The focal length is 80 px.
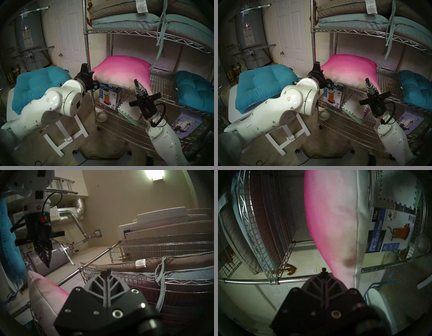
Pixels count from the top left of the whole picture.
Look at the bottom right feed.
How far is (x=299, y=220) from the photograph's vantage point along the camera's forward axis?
2.558 feet

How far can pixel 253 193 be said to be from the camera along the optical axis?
0.708 feet

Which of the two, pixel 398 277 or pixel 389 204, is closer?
pixel 389 204

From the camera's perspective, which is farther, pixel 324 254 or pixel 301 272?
pixel 301 272

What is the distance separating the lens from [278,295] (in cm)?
120.6

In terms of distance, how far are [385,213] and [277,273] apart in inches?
21.87

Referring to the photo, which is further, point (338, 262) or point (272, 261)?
point (272, 261)

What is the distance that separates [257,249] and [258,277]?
0.983 metres

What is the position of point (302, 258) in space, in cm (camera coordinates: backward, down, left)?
(-88.5, 6.3, 24.2)

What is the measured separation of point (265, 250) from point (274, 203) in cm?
28.7

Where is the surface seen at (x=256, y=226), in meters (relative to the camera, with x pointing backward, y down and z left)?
(-0.255, -0.093, 0.248)

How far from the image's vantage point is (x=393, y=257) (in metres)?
1.003

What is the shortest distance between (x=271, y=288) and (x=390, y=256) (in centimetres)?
174.1

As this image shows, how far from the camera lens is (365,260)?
101.3 centimetres

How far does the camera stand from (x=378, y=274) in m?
1.238

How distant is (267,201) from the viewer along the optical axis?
1.064 ft

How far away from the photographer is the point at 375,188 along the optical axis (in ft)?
1.592
